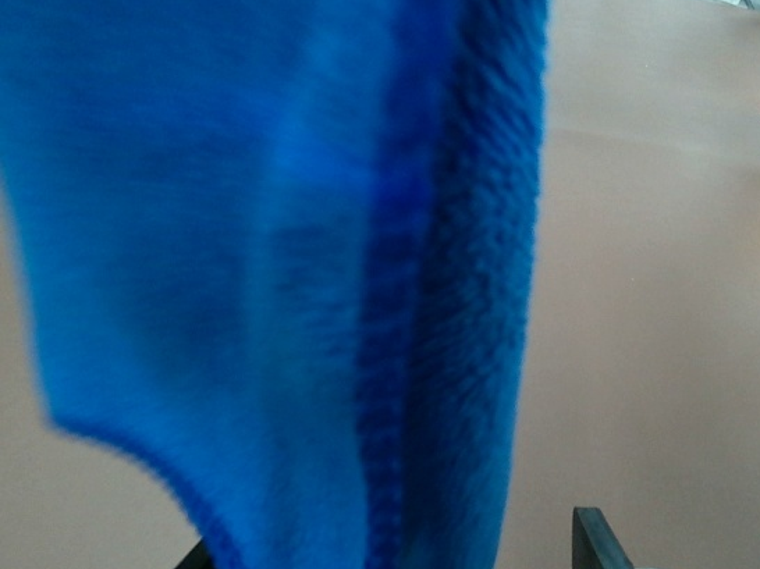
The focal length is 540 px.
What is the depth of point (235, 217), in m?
0.139
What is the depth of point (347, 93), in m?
0.127
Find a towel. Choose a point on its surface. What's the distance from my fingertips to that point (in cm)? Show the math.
Where the fingertips would meet: pixel (415, 521), depth ≈ 16.4 cm
Towel: pixel (280, 256), depth ≈ 13.7 cm
Forward = object depth − fingertip depth = 13.7 − 16.4 = -2.7 cm
Right of the fingertips ≈ -3.3 cm
Down from the fingertips ≈ -7.8 cm
Total distance = √(forward² + right² + down²) = √((-2.7)² + (-3.3)² + (-7.8)²) = 8.9 cm
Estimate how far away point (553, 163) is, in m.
0.635
